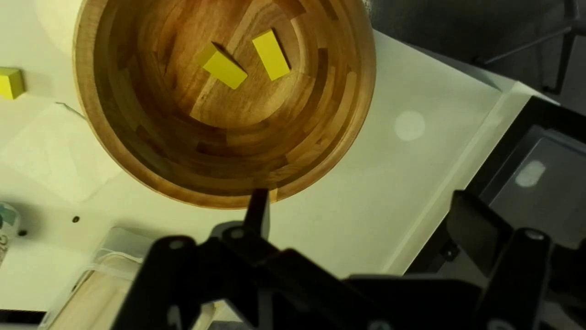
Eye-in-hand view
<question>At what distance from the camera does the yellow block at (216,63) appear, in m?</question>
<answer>0.428 meters</answer>
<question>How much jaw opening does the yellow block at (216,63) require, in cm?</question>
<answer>3.0 centimeters</answer>
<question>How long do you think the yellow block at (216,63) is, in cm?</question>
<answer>6.3 centimeters</answer>
